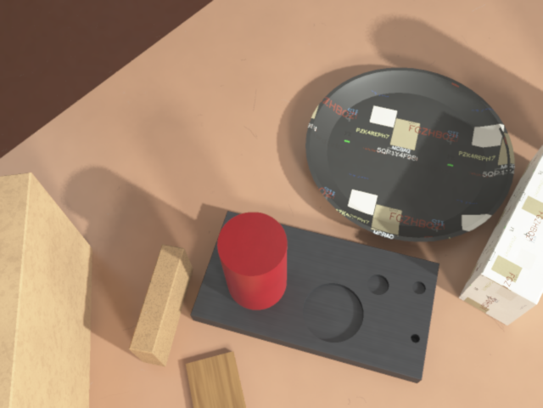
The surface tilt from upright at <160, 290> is 90°.
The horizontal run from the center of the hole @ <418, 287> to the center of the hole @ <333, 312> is 62 millimetres.
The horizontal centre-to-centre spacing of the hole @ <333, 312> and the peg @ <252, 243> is 56 millimetres.
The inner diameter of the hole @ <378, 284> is 15 millimetres.
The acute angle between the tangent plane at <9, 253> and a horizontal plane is 0°.
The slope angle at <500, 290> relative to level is 90°.
